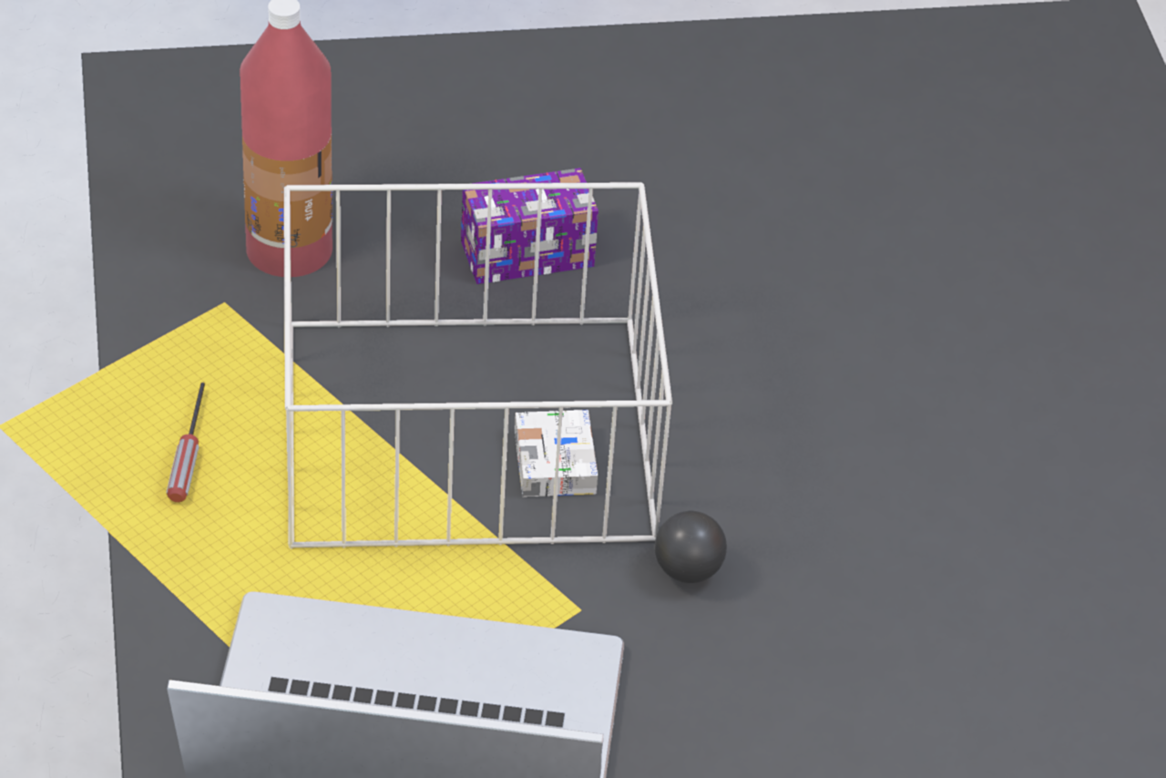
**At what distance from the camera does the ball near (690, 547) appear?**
Roughly 2.79 m from the viewpoint.

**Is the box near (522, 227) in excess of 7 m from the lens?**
No.

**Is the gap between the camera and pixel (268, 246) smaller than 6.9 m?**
Yes.

